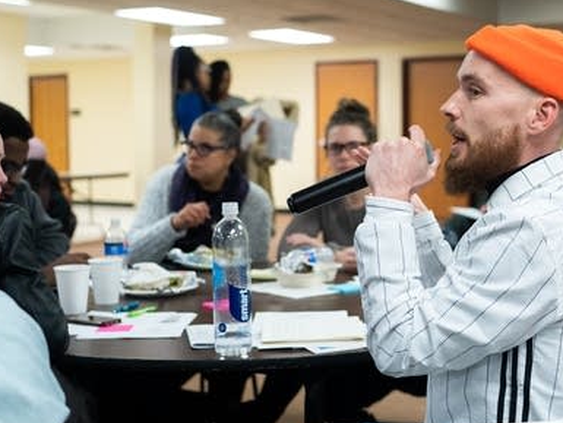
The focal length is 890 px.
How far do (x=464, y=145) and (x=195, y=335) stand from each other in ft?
2.95

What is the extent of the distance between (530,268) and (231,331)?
0.87 meters

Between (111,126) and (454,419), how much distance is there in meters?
13.9

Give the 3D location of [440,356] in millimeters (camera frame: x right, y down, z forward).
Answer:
(243, 221, 1349)

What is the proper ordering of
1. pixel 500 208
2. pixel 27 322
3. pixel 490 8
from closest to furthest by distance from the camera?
pixel 27 322 → pixel 500 208 → pixel 490 8

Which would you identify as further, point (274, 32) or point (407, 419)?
point (274, 32)

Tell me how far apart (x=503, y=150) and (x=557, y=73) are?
0.15m

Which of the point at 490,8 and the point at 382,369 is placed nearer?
the point at 382,369

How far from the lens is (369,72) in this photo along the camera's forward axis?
502 inches

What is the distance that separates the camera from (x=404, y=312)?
139cm

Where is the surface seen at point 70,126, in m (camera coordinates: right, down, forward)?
(-3.58, -1.45, 15.29)

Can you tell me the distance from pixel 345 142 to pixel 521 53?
194 centimetres

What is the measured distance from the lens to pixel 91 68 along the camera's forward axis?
15.0m

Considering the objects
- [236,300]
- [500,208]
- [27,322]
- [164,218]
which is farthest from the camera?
[164,218]

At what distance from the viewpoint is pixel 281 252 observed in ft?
10.8

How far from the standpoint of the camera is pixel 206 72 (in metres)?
5.65

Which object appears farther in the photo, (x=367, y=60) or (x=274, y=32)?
(x=367, y=60)

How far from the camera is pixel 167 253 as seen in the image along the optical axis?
128 inches

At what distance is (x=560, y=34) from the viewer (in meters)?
1.45

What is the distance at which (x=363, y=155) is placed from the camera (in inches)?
71.7

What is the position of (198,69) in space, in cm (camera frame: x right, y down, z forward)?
(-52, -88, 554)

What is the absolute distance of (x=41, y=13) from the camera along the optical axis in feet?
37.0

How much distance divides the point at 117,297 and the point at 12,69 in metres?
8.28
